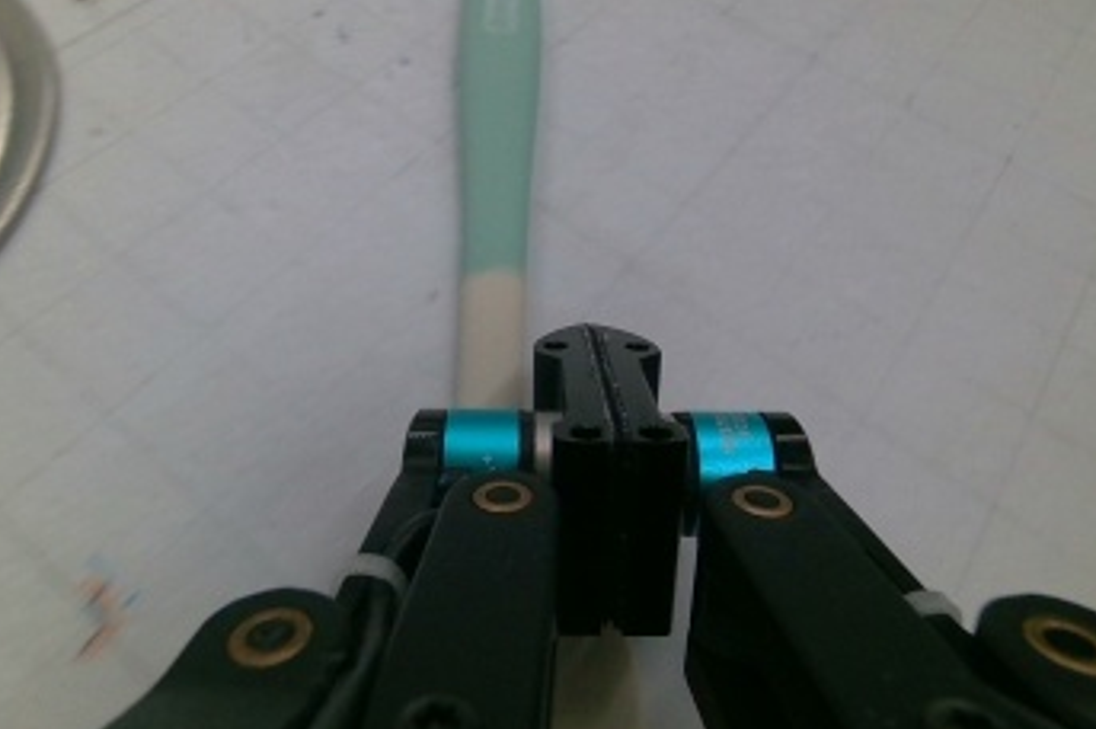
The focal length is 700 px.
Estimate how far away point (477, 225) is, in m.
0.131
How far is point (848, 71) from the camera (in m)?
0.164
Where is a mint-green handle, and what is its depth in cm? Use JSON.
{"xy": [496, 33], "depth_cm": 15.8}
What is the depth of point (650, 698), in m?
0.094
